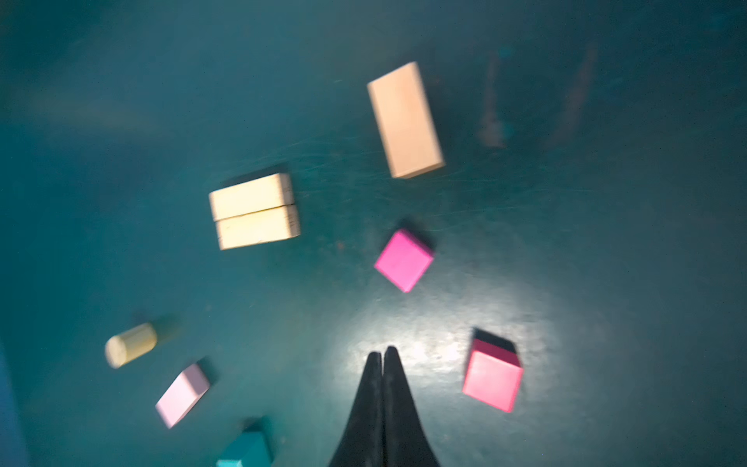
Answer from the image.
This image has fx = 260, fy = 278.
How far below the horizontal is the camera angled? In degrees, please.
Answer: 69
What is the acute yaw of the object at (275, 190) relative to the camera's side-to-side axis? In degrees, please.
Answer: 12
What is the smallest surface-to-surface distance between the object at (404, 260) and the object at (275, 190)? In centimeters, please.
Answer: 9
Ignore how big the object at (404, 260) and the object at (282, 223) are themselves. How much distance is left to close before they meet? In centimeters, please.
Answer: 7
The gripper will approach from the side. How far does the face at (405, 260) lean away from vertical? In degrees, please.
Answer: 88
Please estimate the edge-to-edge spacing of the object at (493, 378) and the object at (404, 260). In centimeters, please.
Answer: 5
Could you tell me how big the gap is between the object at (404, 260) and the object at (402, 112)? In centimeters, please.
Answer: 4
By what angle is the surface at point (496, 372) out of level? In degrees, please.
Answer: 1
